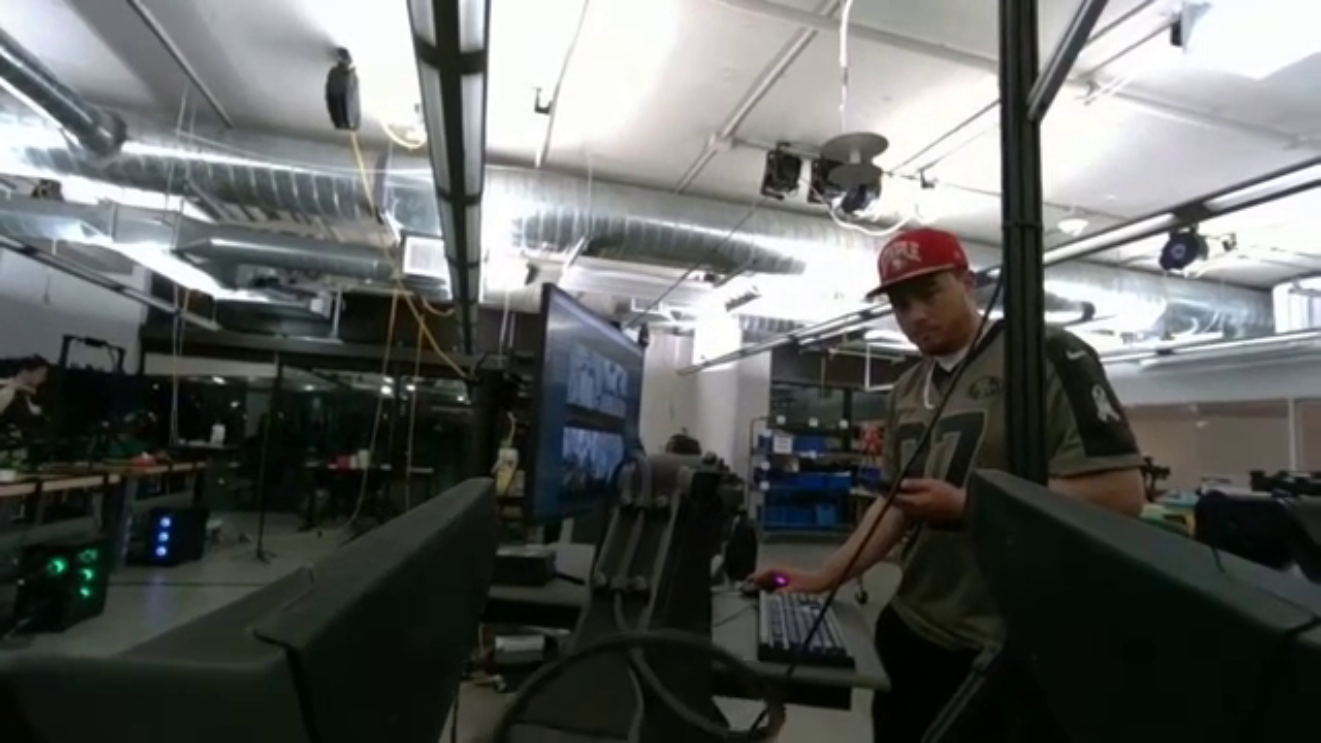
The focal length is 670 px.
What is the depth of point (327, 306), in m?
5.83
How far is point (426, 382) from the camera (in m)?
5.89
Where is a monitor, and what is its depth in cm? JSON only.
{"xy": [589, 372], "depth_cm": 138.0}
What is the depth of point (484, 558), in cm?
9.8
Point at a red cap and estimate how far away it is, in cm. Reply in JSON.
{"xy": [923, 250], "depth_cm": 122.0}
